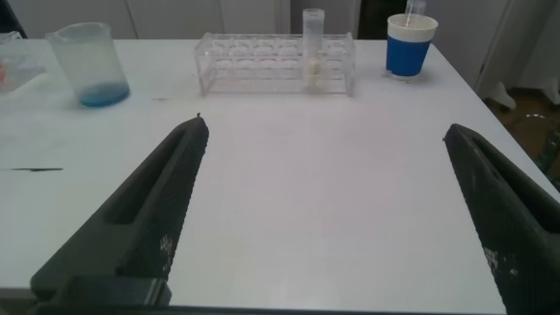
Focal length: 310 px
Q: What's the overall length of the blue-and-white paper cup?
A. 2.4cm
B. 9.8cm
C. 4.9cm
D. 1.2cm
A: B.
Q: how wide the blue-and-white paper cup is?
A. 3.8cm
B. 6.2cm
A: B.
Q: how far away is the blue-and-white paper cup from the camera in this shot
A. 22.5cm
B. 102.5cm
C. 48.1cm
A: C.
